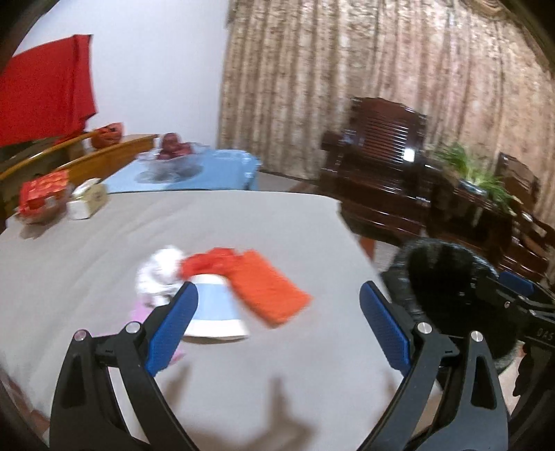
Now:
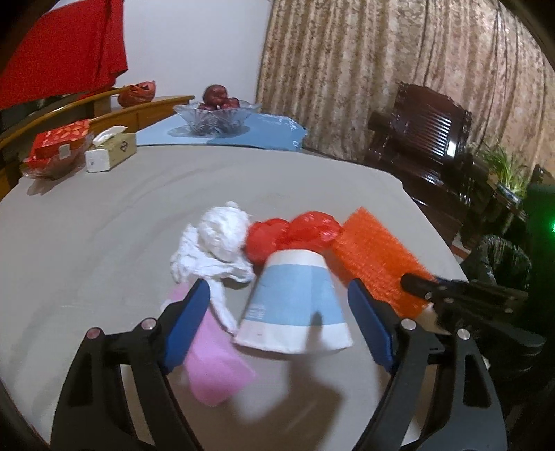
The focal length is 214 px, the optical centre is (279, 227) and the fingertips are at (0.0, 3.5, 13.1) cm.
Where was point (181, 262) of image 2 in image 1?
[140, 286]
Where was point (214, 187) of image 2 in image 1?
[167, 230]
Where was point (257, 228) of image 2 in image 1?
[184, 261]
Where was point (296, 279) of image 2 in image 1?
[203, 292]
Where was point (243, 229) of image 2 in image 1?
[176, 262]
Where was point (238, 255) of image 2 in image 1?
[175, 279]
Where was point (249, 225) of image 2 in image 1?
[180, 260]
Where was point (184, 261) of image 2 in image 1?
[142, 285]
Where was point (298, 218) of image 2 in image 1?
[208, 253]
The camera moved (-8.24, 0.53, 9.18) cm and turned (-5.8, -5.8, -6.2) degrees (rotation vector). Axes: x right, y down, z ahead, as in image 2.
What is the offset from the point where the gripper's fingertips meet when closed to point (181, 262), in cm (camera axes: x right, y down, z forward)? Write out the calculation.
Same point in image 1: (140, 286)
Lens distortion: too large to triangulate
Depth ~ 15.1 cm
Right of the camera ~ -7.5 cm
Down from the camera ~ 2.7 cm
Offset = (right, down, depth) - fingertips = (-7.5, 2.7, 15.1) - (0.0, 3.5, 13.1) = (-7.5, -0.8, 2.0) cm
Between the fingers? no
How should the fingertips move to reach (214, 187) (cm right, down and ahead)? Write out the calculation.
Same point in image 1: (167, 230)
Lens distortion: too large to triangulate
Depth ~ 31.4 cm
Right of the camera ~ -10.0 cm
Down from the camera ~ -6.1 cm
Offset = (right, down, depth) - fingertips = (-10.0, -6.1, 31.4) - (0.0, 3.5, 13.1) = (-10.0, -9.6, 18.3) cm
Between the fingers? no
